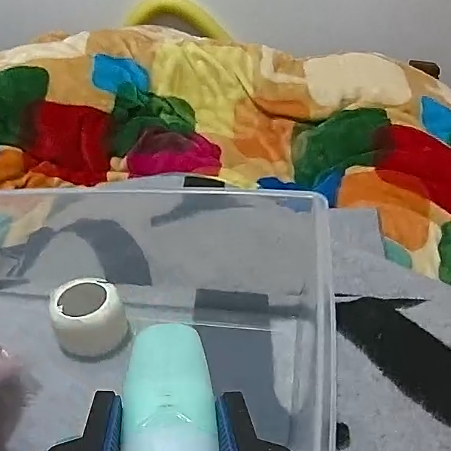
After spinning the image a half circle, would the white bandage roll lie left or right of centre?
right
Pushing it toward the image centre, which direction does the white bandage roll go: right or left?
right
